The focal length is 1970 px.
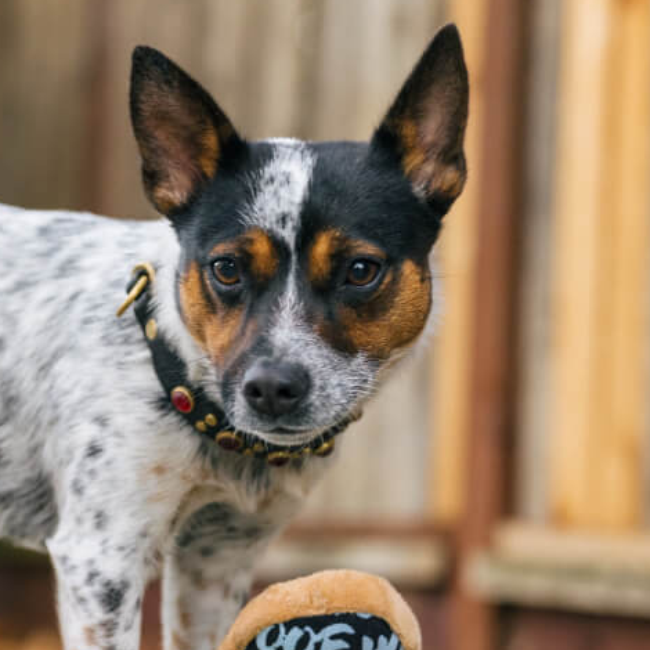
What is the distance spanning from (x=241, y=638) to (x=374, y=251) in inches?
24.5

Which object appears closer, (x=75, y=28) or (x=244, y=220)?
(x=244, y=220)

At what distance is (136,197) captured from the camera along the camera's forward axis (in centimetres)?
761

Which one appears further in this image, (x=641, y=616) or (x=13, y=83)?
(x=13, y=83)

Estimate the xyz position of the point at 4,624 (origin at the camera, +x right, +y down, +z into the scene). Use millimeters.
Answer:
(-1432, 1341, 8788)

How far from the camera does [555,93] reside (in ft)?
17.9

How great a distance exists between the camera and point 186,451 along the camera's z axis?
10.4ft

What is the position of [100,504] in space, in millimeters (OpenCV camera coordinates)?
(-360, 287, 3151)

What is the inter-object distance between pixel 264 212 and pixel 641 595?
2148 mm

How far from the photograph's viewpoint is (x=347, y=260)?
9.91 ft

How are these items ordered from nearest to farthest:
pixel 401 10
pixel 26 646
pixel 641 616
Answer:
1. pixel 641 616
2. pixel 401 10
3. pixel 26 646

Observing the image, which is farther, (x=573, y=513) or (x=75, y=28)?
(x=75, y=28)

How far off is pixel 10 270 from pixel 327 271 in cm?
76

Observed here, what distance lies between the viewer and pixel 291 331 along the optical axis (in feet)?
9.73

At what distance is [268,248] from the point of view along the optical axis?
300 cm

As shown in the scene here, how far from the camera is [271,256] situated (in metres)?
3.00

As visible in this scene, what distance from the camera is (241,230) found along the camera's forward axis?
3.04 m

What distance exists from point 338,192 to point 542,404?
2480mm

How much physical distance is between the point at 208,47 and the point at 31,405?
413 cm

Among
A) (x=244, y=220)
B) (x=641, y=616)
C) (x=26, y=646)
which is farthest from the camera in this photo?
(x=26, y=646)

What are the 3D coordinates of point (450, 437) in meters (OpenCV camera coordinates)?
(0.36, 0.32, 5.74)

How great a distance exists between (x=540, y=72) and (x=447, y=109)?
7.81 ft

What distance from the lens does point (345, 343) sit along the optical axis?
3011 millimetres
